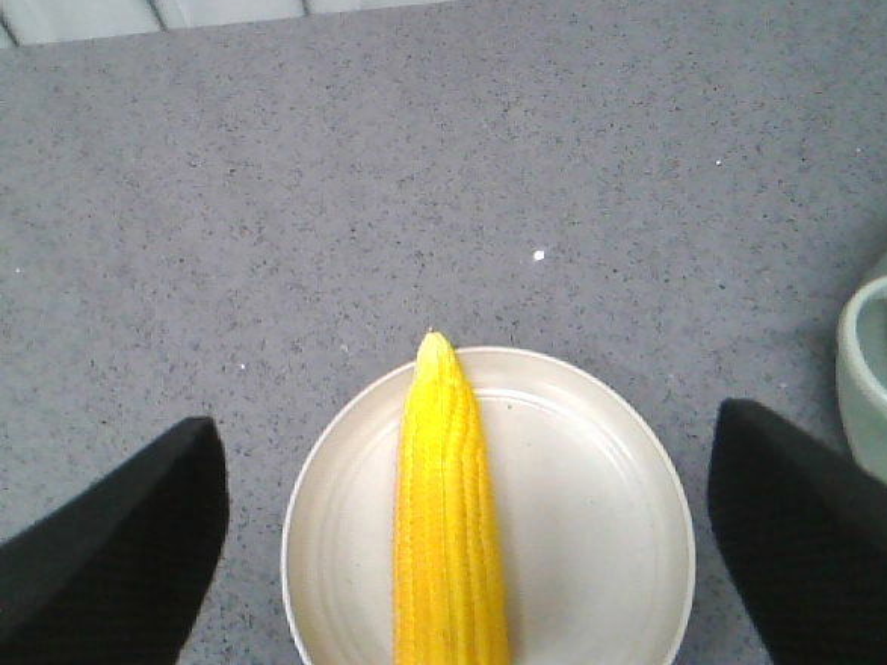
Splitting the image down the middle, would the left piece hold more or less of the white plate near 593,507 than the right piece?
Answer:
less
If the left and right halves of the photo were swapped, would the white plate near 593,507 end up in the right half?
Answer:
no
